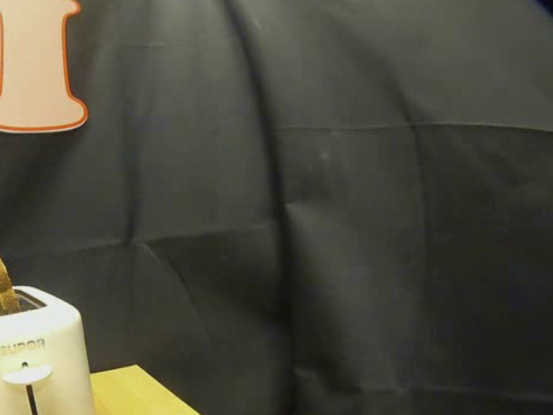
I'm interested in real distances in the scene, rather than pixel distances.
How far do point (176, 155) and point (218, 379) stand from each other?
1.284 feet

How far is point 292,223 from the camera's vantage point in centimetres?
50.0

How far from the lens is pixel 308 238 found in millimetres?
489

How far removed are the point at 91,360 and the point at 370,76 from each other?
2.002 ft

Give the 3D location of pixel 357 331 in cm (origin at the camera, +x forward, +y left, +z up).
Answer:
(44.5, -11.2, -16.0)

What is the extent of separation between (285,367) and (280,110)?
40.1 centimetres

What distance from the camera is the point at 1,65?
39.6cm

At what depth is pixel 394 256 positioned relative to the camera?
0.448 meters

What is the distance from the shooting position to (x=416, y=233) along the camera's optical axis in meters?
0.443

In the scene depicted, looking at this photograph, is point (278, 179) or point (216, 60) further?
point (216, 60)

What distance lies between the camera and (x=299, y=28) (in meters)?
0.519

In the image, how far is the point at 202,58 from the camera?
575mm

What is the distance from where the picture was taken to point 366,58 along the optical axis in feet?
1.584

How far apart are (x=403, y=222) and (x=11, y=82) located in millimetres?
546

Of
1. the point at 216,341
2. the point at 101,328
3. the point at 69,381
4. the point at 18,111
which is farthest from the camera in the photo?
the point at 216,341

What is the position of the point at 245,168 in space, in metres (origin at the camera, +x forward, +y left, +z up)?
(0.538, 0.042, 0.062)

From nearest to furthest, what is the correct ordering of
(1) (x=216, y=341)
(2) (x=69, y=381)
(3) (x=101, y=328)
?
(2) (x=69, y=381)
(3) (x=101, y=328)
(1) (x=216, y=341)

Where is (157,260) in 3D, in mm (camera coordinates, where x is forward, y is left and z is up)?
(531, 175, -89)

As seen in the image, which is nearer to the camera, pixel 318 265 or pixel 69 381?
pixel 69 381

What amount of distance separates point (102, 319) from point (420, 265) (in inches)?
17.60

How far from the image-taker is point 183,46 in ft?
1.906

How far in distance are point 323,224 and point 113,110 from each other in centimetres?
35.8

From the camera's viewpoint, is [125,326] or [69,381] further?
[125,326]
